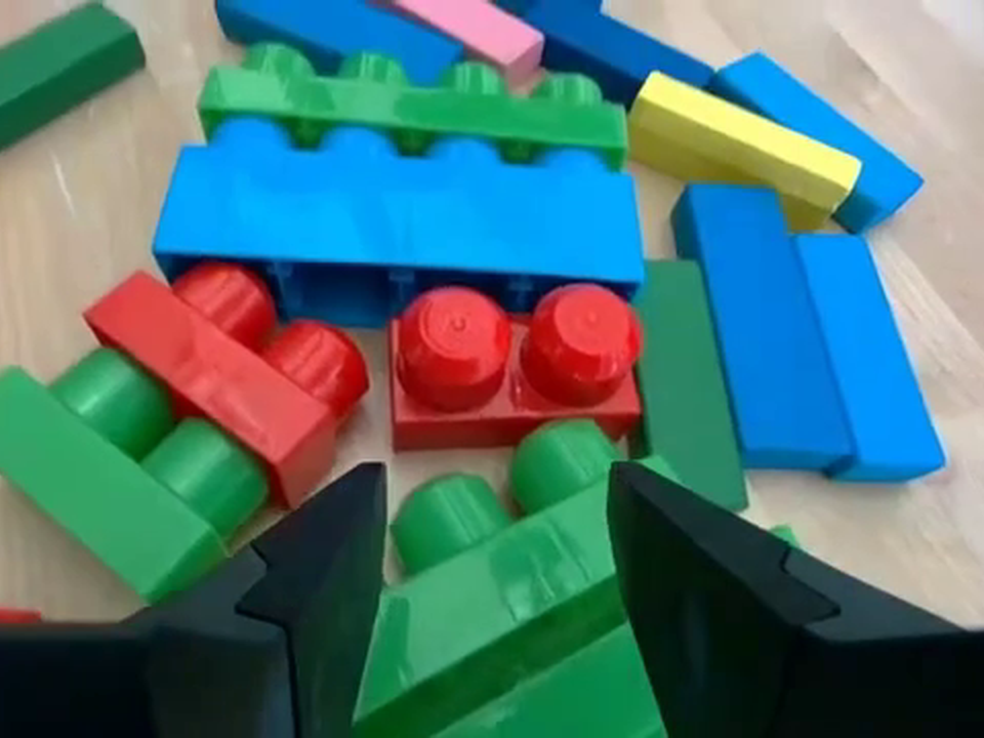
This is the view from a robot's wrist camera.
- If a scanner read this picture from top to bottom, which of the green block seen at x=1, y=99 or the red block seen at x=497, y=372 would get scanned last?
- The red block
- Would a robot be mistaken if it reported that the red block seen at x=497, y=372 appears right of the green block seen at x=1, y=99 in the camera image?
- No
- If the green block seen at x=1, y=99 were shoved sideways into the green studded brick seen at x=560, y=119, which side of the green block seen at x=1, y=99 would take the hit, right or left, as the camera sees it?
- Right
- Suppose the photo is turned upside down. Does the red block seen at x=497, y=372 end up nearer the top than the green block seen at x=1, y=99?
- Yes
